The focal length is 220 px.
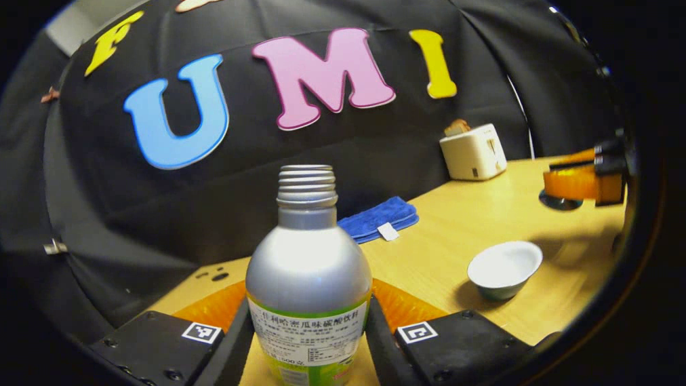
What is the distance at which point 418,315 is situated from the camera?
0.091m

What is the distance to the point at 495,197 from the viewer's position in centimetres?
42.7

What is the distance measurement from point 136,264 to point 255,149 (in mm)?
553

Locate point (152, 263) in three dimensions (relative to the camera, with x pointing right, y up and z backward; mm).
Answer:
(-542, -258, -422)

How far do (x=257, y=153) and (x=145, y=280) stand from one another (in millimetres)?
569

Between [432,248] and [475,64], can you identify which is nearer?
[432,248]

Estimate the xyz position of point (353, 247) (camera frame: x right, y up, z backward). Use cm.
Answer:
(0.6, -3.0, -10.1)

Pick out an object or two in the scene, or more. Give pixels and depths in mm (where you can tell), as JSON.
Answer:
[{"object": "teacup", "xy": [503, 267]}, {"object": "water bottle", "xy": [308, 283]}, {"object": "table", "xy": [459, 229], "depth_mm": 364}]

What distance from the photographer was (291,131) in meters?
0.482

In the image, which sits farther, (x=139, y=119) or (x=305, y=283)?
(x=139, y=119)

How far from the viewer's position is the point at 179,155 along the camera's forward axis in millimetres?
408

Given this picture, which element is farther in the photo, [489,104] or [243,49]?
[489,104]

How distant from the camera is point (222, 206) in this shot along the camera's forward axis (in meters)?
0.475

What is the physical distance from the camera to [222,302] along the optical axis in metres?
0.094

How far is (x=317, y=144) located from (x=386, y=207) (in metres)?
0.259

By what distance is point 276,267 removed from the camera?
3.36 inches

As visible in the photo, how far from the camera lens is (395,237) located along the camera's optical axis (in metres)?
0.434

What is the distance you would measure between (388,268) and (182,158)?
1.707 ft
